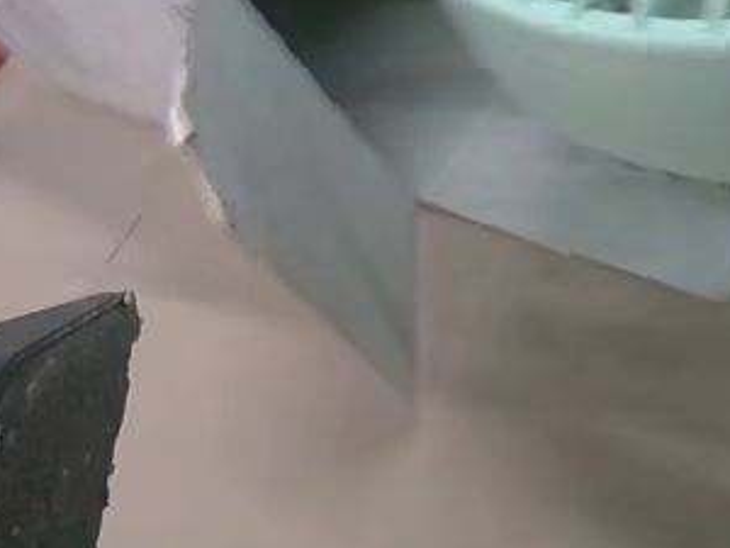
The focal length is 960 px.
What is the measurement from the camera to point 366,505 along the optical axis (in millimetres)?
170

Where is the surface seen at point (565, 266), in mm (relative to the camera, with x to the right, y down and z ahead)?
(38, -1, 177)

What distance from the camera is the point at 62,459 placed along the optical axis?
0.256 feet

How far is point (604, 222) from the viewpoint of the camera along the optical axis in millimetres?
177

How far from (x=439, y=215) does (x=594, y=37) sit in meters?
0.100

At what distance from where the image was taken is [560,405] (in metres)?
0.160

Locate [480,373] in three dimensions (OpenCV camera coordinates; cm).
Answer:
(2.1, 1.8, 17.4)

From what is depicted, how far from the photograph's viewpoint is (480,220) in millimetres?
196

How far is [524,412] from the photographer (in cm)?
16.3

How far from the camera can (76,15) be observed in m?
0.276

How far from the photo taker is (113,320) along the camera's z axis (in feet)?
0.317

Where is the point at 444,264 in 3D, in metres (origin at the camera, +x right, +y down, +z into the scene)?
(0.016, -0.002, 0.196)

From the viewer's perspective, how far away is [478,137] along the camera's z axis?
21.2 cm
